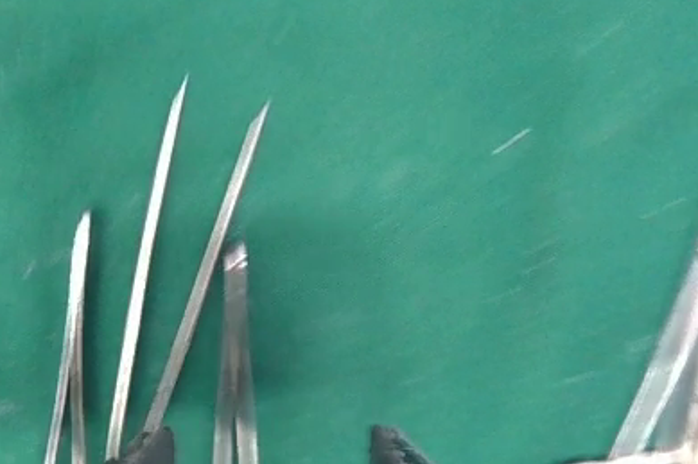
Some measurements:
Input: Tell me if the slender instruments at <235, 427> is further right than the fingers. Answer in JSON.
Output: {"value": false}
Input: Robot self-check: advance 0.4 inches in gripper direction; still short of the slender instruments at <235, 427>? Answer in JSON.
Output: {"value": true}
